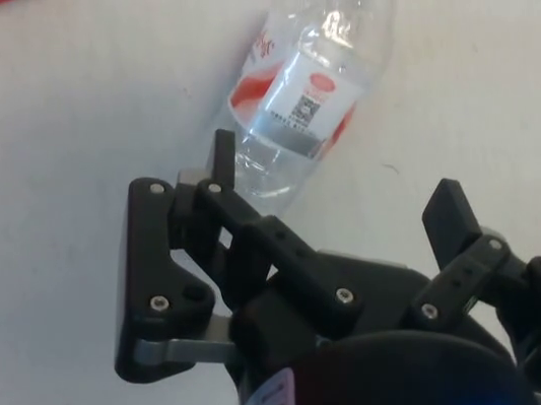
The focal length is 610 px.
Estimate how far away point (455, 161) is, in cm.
42.6
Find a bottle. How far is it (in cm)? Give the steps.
Pixel: (320, 53)
Edge pixels: (244, 63), (349, 117)
Apparent size = sqrt((349 - 244)^2 + (117 - 63)^2) = 118 px
True size ≈ 6.3 cm
Distance from the camera = focal length * true size / apparent size = 610 * 6.3 / 118 = 32.6 cm
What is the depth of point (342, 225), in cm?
44.7
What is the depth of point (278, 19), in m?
0.312
